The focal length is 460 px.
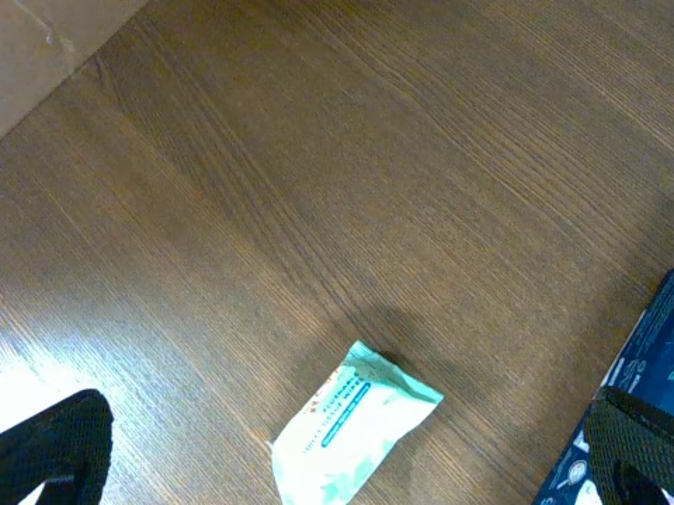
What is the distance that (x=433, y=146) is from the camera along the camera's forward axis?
1.193 feet

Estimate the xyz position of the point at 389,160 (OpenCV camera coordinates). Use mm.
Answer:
(43, -74, 368)

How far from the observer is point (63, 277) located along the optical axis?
39.8 cm

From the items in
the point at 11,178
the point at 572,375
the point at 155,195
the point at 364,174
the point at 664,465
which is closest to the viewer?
the point at 664,465

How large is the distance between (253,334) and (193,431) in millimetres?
85

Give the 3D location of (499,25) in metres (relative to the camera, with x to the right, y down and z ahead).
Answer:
(0.138, -0.192, 0.376)

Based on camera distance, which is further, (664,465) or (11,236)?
(11,236)

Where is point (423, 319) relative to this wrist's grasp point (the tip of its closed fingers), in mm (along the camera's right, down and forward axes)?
(60, 16, 242)

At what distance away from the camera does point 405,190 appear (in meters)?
0.360

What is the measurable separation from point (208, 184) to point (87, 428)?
1.092 feet

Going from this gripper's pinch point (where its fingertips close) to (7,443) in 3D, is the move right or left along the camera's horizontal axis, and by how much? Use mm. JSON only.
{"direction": "left", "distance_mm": 53}

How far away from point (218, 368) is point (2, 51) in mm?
315

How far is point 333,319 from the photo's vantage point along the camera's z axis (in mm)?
349

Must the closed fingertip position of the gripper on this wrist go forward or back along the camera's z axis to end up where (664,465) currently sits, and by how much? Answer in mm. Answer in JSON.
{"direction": "back", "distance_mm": 36}

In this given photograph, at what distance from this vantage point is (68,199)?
41.3 cm

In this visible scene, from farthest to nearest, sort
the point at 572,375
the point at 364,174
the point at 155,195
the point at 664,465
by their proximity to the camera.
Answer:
the point at 155,195 > the point at 364,174 > the point at 572,375 > the point at 664,465

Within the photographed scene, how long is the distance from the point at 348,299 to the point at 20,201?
0.310m

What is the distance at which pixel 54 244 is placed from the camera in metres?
0.406

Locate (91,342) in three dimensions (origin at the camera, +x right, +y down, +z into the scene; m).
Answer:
(-0.198, 0.074, 0.381)

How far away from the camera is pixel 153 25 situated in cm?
43.7

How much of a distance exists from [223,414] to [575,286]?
27.8 centimetres

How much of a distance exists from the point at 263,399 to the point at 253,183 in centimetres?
17.3

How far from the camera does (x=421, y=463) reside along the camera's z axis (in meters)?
0.317

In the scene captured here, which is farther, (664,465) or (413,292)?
(413,292)

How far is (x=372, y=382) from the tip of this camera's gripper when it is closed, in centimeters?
20.2

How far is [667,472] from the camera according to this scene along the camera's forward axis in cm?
5.8
